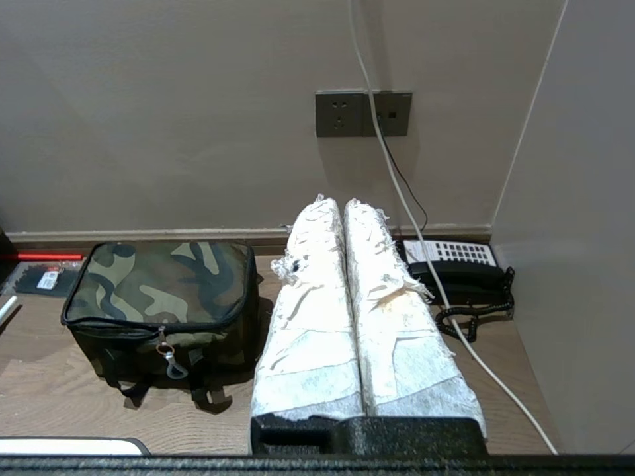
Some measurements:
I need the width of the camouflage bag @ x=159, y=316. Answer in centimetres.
around 33.1 centimetres
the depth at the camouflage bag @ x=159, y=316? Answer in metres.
around 0.721 metres
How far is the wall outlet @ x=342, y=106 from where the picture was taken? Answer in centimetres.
around 78.8 centimetres
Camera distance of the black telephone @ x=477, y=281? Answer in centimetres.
around 88.5 centimetres
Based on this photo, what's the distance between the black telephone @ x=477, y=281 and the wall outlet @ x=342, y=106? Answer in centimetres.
around 45.2 centimetres
